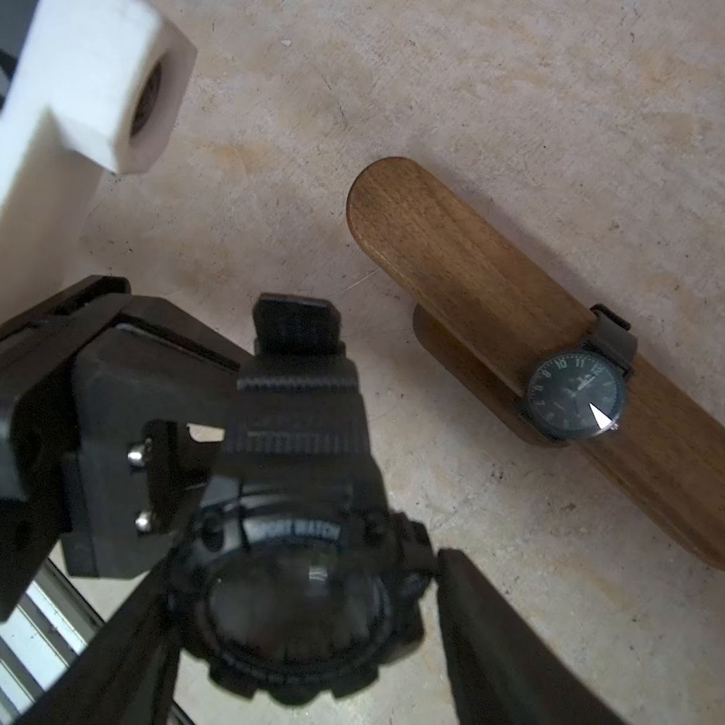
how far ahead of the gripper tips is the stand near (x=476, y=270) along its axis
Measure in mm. 138 millimeters
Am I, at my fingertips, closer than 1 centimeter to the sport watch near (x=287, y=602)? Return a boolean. False
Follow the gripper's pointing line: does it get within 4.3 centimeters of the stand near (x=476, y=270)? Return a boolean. False
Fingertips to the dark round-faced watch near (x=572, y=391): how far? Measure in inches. 6.2 inches
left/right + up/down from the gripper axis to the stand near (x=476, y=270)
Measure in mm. Right: 83 millimeters, then up: 33 millimeters
